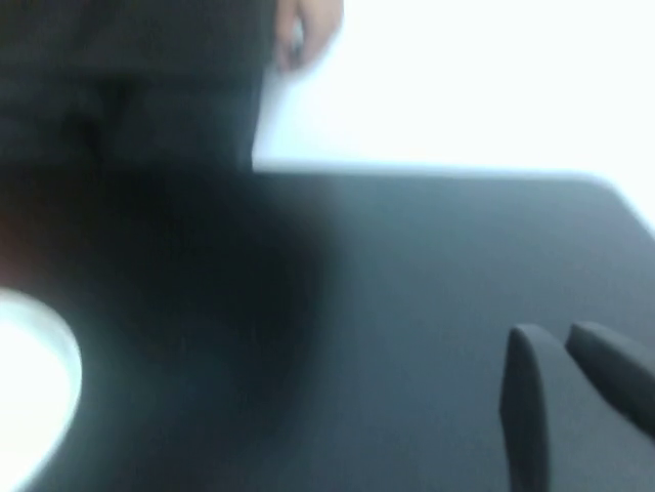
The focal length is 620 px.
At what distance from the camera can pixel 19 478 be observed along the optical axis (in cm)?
30.6

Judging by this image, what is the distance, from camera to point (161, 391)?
356 millimetres

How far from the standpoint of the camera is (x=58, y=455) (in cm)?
31.7

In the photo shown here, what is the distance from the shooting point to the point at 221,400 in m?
0.35

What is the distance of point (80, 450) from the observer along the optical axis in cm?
32.1

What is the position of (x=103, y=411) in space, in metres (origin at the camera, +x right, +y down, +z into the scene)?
(-0.121, 0.083, 0.342)

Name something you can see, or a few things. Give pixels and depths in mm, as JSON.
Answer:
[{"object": "plate", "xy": [36, 390], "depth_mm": 350}]

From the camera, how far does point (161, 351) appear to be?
0.38 m

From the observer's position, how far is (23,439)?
324 mm

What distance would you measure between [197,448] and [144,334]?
0.10 m

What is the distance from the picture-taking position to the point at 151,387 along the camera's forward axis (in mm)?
358

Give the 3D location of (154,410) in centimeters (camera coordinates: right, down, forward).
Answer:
(-9.4, 8.3, 34.4)
